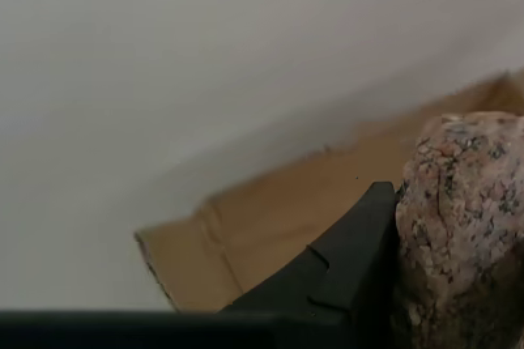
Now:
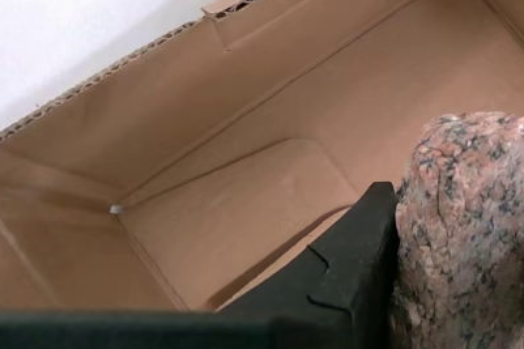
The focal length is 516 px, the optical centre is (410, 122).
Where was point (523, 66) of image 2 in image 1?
hidden
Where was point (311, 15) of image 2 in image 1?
[373, 149]
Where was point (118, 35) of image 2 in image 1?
[244, 136]
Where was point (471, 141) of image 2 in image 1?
moved
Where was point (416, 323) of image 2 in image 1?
moved
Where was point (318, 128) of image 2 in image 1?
hidden
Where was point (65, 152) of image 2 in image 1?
[229, 206]
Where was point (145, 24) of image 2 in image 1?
[262, 131]
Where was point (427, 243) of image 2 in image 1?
moved
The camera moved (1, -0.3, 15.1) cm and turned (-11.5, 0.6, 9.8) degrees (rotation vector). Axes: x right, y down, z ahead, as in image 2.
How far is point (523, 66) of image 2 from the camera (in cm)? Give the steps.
Same point in image 1: hidden, so can't triangulate
Depth ~ 30.0 cm
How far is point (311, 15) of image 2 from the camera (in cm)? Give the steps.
Same point in image 1: (373, 149)
Lens distortion: small
Corrected for the turn = (373, 149) rotated by (11.5, -0.6, -9.8) degrees = (364, 52)
Parallax in x = 364 - 311 = 53 px
Pixels from centre = 364 - 410 = -46 px
Depth = (focal length * move right - pixels from centre * move ahead) / parallax = (516 * 1 - (-46) * 15.1) / 53 = (516 - (-694.6)) / 53 = 1210.6 / 53 = 22.8 cm
